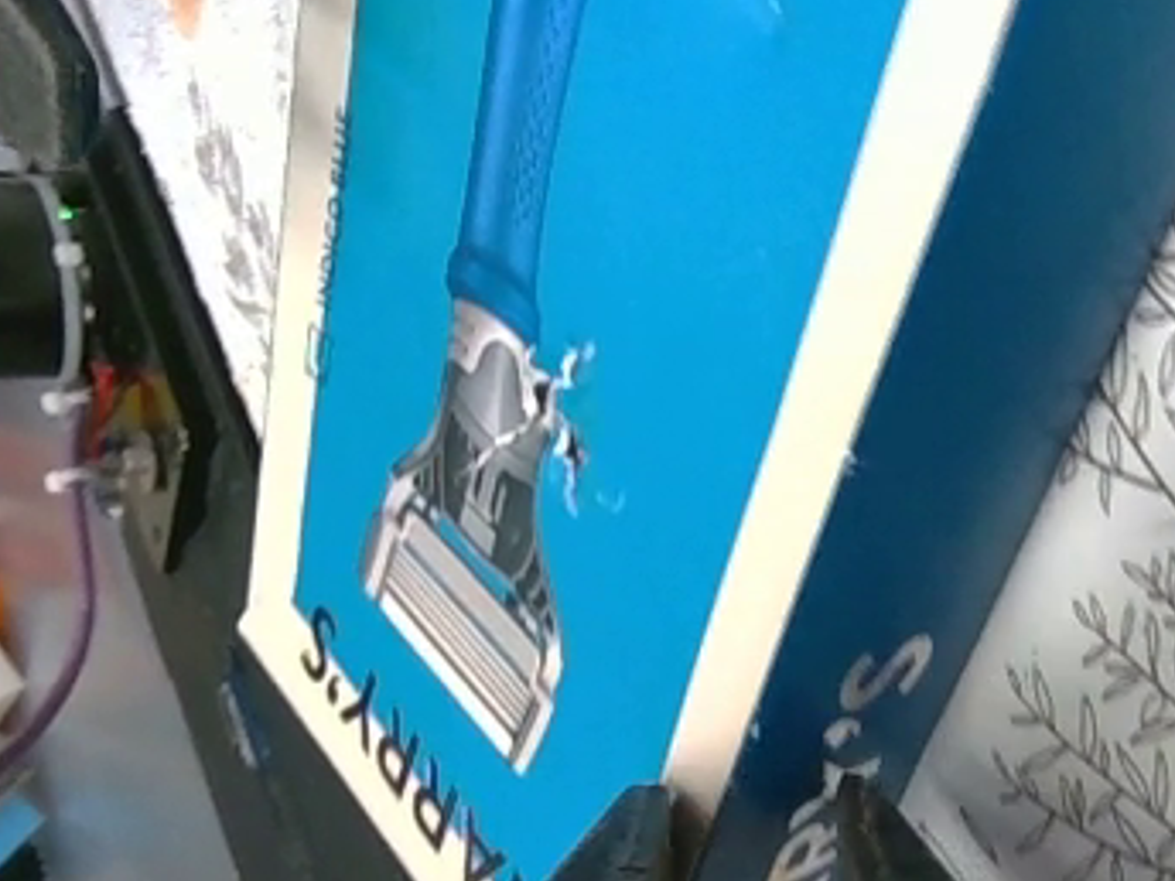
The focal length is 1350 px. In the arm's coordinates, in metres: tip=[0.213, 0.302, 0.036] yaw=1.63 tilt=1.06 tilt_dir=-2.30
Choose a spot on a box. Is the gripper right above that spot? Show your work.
Box: pixel (742, 148)
Where the gripper would land: (914, 775)
Error right in the image ≈ 0.011 m (measured in the arm's xy plane; from this camera angle, the point appears left of the landing spot)
Error up in the image ≈ 0.067 m
Image right, in the arm's axes = (cos(yaw), sin(yaw)) = (cos(1.63), sin(1.63)) = (-0.059, 0.998)
Image up, in the arm's axes = (-sin(yaw), cos(yaw)) = (-0.998, -0.059)
Move = error right × image right + error up × image up = 0.011 × (-0.059, 0.998) + 0.067 × (-0.998, -0.059) = (-0.068, 0.007) m
Goal = tip + move = (0.213, 0.302) + (-0.068, 0.007) = (0.145, 0.309) m
Distance to move = √((-0.068)² + 0.007²) = 0.068 m
Lined up (within 0.02 m)? 0.068 ≥ 0.02, so no
